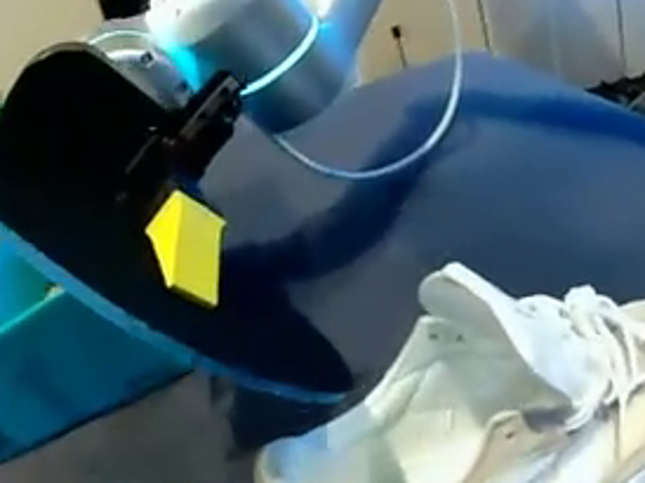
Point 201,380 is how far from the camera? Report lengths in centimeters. 45.0 cm or so.
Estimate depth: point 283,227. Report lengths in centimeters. About 62.9 cm.
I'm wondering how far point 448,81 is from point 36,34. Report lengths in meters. Somewhere around 2.220 m.
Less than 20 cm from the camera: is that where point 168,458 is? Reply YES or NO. NO
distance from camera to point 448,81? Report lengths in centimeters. Approximately 90.0 cm.
